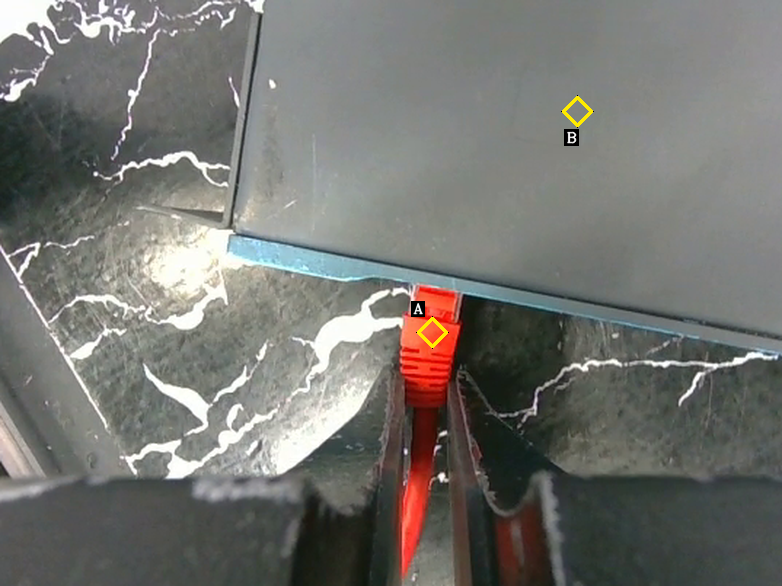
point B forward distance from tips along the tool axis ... 0.2 inches.
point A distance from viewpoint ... 5.0 inches.
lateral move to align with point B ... Right by 1.0 inches.
